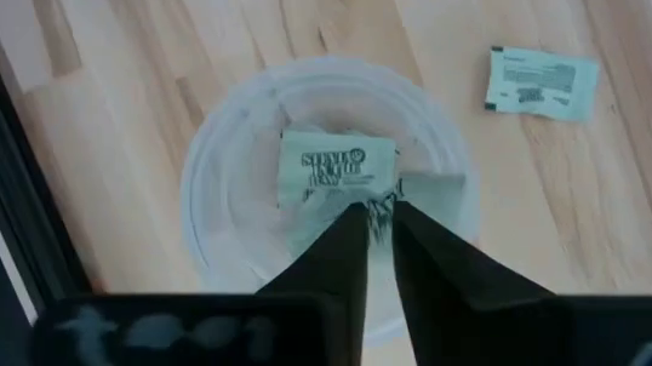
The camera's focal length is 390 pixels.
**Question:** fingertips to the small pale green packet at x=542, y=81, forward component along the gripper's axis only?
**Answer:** 12.1 centimetres

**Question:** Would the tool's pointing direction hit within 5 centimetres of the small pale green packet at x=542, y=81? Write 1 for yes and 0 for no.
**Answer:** 0

